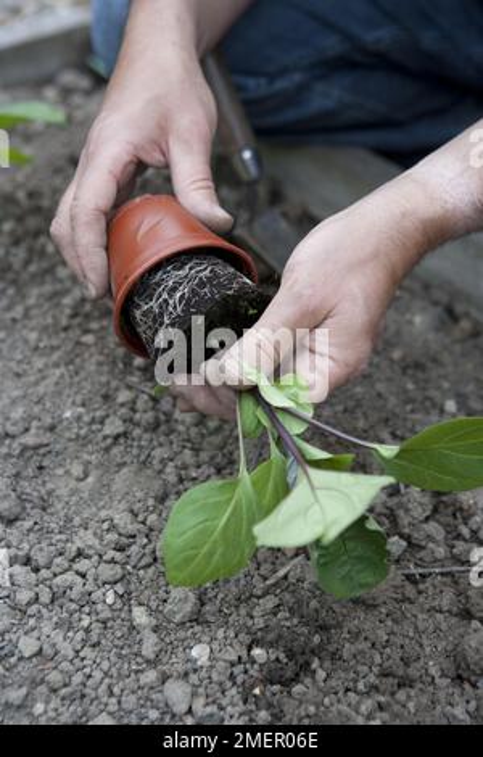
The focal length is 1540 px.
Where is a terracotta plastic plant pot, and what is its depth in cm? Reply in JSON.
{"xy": [158, 253], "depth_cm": 94.4}
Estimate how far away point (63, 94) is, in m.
1.521
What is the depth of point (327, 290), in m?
0.937
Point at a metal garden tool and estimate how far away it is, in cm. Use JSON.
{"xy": [250, 174], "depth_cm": 119.2}
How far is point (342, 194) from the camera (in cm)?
134.6
